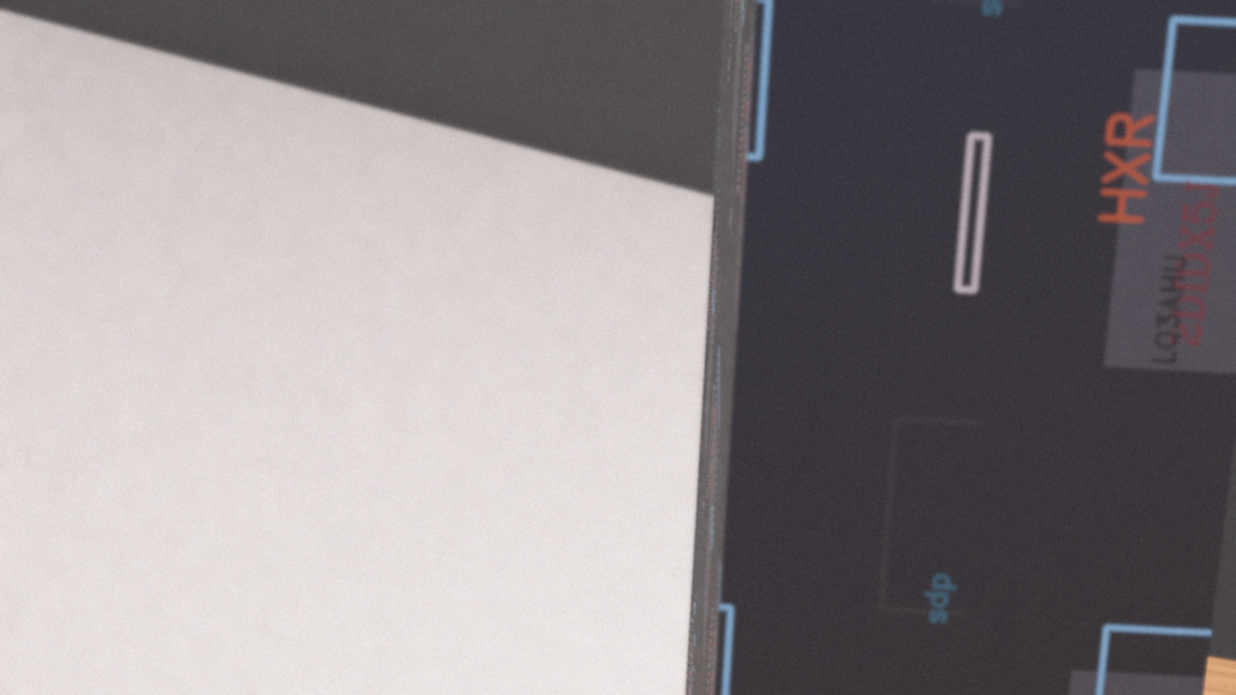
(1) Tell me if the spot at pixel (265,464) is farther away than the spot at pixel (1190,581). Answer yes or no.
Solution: yes
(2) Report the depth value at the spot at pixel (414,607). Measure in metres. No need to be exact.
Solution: 2.6 metres
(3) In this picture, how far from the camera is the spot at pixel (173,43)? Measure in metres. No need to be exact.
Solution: 4.1 metres
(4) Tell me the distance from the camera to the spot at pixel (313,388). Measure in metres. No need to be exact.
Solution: 3.1 metres
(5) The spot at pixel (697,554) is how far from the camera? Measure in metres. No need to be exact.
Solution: 0.5 metres
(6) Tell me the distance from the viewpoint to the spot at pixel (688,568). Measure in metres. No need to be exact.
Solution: 2.7 metres
